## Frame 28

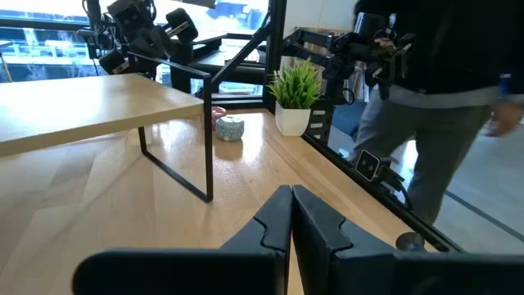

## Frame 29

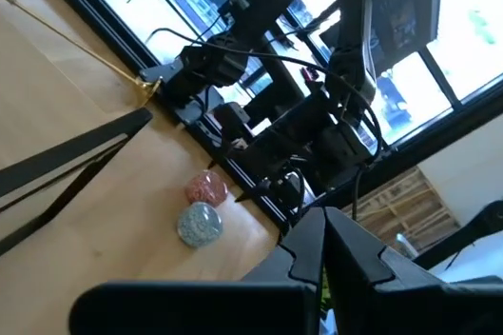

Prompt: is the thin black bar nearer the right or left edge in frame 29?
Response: left

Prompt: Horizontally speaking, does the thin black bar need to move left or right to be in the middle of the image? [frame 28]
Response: left

